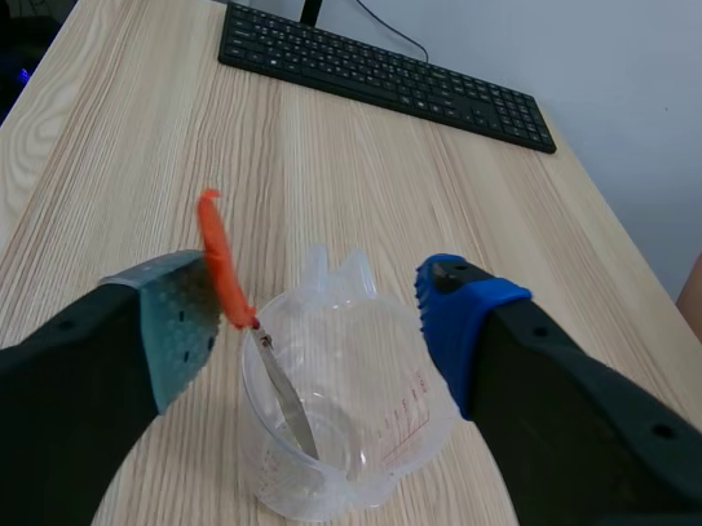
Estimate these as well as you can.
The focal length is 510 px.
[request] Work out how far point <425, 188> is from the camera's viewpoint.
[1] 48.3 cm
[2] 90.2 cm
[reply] 1
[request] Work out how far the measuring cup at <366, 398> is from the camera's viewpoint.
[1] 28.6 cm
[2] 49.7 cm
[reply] 1
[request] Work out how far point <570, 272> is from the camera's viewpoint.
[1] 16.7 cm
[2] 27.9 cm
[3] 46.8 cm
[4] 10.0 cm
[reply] 3
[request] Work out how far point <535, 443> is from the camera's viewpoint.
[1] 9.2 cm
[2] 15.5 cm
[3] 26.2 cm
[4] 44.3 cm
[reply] 1
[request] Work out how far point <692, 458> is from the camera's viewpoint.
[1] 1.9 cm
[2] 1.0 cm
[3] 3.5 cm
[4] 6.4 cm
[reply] 4
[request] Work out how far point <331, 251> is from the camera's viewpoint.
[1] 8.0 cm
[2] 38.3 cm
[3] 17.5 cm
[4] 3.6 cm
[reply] 2
